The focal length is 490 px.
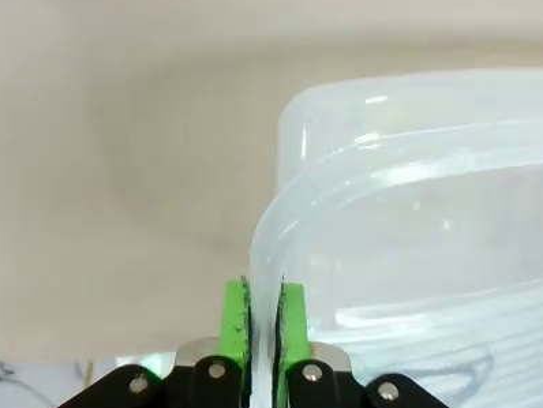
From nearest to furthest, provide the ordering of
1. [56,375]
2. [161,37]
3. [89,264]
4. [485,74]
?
[161,37], [485,74], [89,264], [56,375]

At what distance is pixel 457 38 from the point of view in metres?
0.254

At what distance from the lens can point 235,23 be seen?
23.6 centimetres

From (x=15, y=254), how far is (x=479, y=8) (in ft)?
1.042

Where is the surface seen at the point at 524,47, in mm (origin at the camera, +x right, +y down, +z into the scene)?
(153, -92, 260)

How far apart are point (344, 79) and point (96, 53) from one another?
131mm

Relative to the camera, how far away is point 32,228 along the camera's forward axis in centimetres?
28.0

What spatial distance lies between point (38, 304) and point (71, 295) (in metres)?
0.028

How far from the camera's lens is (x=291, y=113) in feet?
0.848

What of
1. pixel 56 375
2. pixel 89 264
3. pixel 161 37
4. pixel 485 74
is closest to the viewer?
pixel 161 37

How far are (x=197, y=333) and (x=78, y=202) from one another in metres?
0.128

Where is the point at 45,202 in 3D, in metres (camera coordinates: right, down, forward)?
(-0.133, 0.000, 0.272)

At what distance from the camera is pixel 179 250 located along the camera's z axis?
11.86 inches

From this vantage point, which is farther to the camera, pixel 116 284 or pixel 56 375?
pixel 56 375

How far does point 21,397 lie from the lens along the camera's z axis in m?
1.582

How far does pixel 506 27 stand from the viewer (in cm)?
25.3

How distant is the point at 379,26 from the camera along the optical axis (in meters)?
0.246

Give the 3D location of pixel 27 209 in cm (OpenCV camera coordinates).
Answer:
(-14.6, 0.4, 27.3)

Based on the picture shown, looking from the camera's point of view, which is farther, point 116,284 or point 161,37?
point 116,284

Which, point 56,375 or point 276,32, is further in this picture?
point 56,375

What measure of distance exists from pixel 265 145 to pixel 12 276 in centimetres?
18.8

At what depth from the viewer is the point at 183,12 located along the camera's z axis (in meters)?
0.230

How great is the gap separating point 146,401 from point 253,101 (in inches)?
7.30
